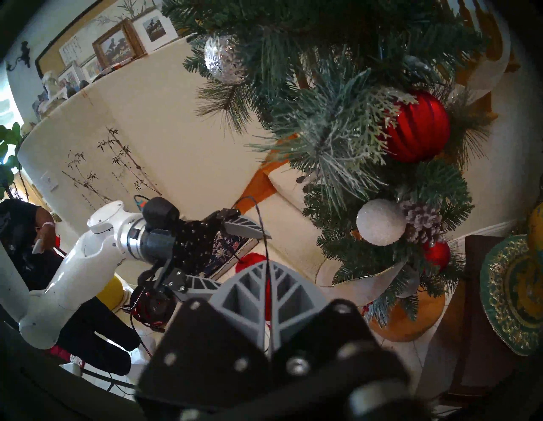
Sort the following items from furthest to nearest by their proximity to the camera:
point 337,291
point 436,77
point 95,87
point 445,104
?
point 95,87, point 337,291, point 445,104, point 436,77

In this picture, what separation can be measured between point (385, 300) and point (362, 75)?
50.0 centimetres

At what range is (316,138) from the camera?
0.18 meters

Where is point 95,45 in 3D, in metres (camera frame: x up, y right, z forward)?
(1.185, -1.253, 1.111)

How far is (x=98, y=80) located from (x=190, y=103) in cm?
60.7

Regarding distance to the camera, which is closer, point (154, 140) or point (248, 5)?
point (248, 5)

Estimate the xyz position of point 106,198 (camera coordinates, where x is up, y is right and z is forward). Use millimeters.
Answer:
(67, -1092, 1280)

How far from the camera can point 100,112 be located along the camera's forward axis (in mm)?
1106

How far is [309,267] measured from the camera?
1.19 m

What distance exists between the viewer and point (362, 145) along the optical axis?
0.17m

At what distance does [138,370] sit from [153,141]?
5.065 feet

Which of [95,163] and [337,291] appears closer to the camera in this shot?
[337,291]

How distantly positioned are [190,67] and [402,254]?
45.7 centimetres

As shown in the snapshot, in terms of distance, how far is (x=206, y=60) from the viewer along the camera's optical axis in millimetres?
254

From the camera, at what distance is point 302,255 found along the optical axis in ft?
4.15

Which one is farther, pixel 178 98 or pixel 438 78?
pixel 178 98

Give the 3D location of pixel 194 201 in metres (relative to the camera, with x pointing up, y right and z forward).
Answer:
(0.053, -0.575, 1.594)

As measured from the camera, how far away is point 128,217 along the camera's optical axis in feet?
1.06

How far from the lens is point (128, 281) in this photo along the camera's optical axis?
66.09 inches

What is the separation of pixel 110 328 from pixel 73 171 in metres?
1.04

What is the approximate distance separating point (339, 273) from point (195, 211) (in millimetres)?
1368

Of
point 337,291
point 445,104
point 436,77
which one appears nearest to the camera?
point 436,77

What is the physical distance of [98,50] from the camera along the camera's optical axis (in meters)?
1.13
